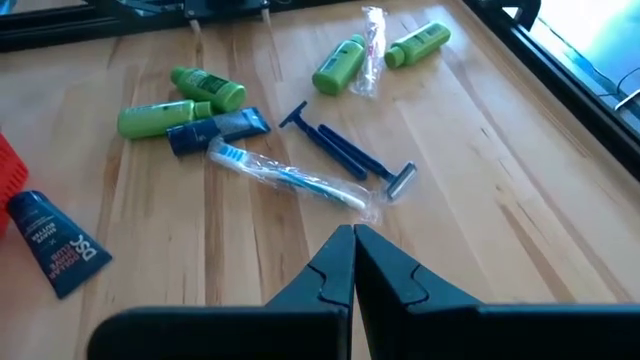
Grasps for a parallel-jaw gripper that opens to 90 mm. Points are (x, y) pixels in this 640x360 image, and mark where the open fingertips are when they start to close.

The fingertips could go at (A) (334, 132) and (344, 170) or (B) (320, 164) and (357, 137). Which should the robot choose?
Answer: B

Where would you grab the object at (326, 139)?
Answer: [[327, 165], [356, 141]]

